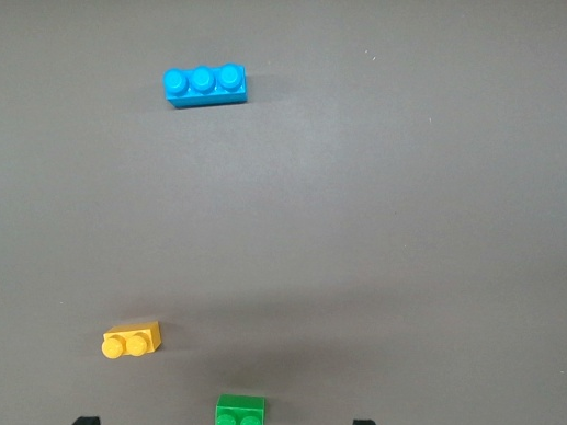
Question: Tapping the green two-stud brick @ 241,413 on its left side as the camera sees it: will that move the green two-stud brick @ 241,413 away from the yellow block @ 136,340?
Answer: yes

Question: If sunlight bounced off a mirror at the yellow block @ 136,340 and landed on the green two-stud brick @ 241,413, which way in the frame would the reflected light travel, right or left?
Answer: right

